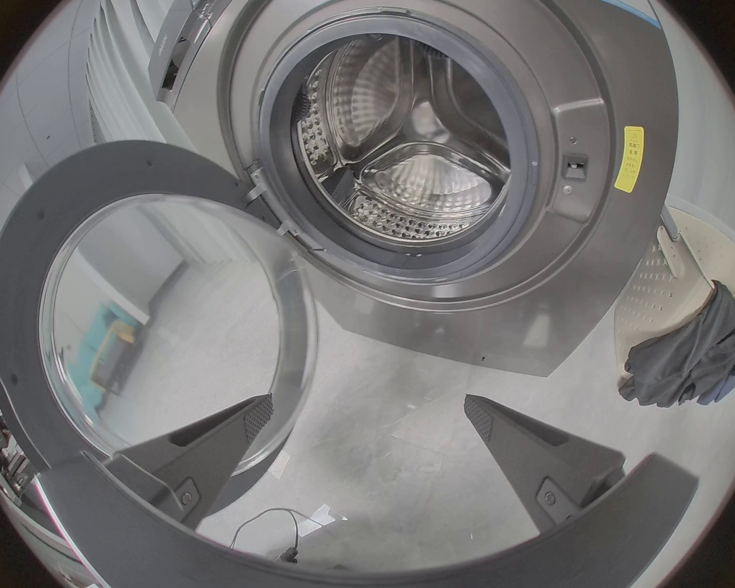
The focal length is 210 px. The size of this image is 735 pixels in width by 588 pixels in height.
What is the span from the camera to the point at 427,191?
456 millimetres

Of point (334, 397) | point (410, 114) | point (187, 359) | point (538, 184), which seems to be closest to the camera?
point (538, 184)

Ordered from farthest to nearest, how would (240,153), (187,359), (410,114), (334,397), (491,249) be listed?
(187,359)
(334,397)
(410,114)
(240,153)
(491,249)

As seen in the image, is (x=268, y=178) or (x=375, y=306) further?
(x=375, y=306)

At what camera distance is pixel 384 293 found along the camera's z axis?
377 mm

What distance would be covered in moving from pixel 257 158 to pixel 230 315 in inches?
43.76

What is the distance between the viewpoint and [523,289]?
222 millimetres

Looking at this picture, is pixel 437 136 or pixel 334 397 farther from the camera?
pixel 334 397

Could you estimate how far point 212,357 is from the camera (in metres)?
0.905

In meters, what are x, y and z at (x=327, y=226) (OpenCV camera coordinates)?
(-0.069, -0.117, 0.344)

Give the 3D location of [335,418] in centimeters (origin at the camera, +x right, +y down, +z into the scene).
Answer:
(-8.8, 34.3, 51.8)

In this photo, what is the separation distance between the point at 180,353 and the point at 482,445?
5.456ft

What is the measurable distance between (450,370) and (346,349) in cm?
32.3

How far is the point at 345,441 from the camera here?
0.466 meters

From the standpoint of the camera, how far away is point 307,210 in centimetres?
31.6

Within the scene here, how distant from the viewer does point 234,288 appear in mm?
1285

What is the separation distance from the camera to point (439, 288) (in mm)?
300

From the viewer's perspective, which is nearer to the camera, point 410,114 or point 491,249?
point 491,249

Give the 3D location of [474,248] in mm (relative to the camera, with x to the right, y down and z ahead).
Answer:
(124, -53, 221)

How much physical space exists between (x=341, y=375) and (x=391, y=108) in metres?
0.696

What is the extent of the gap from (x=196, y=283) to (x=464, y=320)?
222.1 cm

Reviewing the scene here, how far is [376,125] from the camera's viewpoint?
1.292ft

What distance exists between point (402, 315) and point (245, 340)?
2.698 ft
